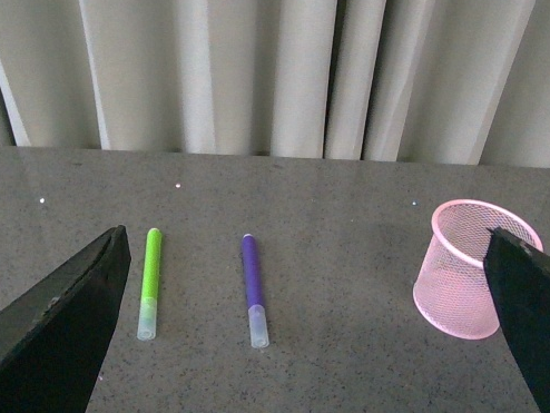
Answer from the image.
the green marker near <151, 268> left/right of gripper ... Left
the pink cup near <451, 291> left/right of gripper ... Right
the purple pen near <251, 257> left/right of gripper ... Left
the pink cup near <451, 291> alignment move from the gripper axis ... Right by 15.8 centimeters, then down by 22.9 centimeters
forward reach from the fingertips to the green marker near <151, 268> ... 25.1 centimeters
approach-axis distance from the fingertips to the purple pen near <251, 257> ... 27.2 centimeters
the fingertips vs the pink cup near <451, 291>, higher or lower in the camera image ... Higher
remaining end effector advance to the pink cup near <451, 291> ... 19.6 centimeters
